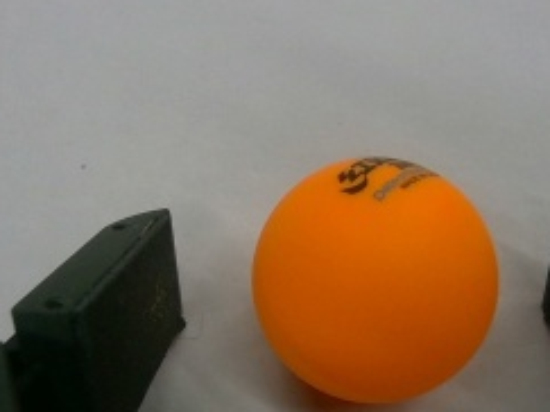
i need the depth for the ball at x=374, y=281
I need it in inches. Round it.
The ball at x=374, y=281 appears at a camera distance of 3 in.
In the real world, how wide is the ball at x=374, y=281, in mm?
To fit around the ball at x=374, y=281, the fingers should spread 40 mm.
